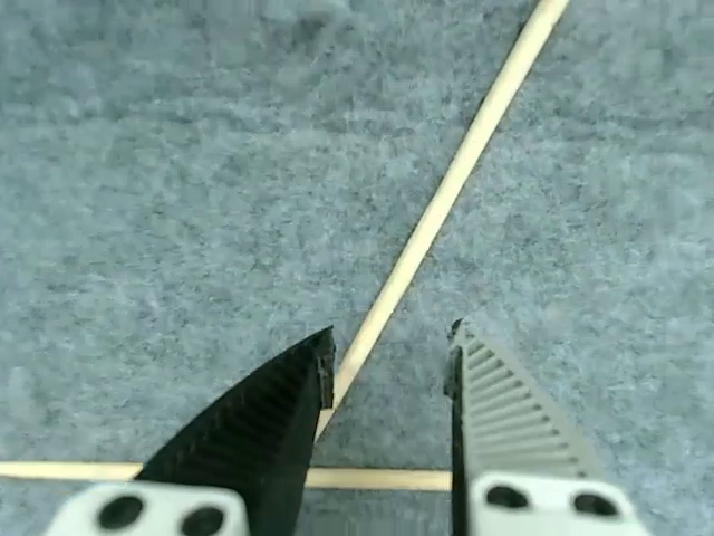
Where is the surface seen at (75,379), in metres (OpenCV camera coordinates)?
(-0.093, 0.040, 0.174)

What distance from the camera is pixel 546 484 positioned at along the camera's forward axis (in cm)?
7.5

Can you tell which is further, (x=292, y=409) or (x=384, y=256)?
(x=384, y=256)

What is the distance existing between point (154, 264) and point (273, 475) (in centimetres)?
9.8

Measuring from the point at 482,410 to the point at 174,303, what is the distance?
0.356 feet

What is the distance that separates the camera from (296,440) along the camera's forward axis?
0.102 m

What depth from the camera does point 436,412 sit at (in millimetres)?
171

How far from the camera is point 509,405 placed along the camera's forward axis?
0.097m

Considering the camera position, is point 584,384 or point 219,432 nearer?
point 219,432

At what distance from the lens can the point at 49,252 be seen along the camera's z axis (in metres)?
0.164

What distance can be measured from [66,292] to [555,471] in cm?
15.4

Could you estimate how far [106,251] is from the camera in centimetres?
16.3

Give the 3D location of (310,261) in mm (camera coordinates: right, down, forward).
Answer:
(-12, 0, 161)

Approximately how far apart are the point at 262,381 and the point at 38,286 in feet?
0.336

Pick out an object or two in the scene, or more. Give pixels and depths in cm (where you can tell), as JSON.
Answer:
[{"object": "crosswise chopstick", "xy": [378, 478], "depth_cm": 17.1}, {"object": "slanted chopstick", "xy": [453, 190]}]

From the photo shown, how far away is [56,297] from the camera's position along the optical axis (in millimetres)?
168

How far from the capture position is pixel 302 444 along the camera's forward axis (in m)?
0.108

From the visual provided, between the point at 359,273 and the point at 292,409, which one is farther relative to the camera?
the point at 359,273
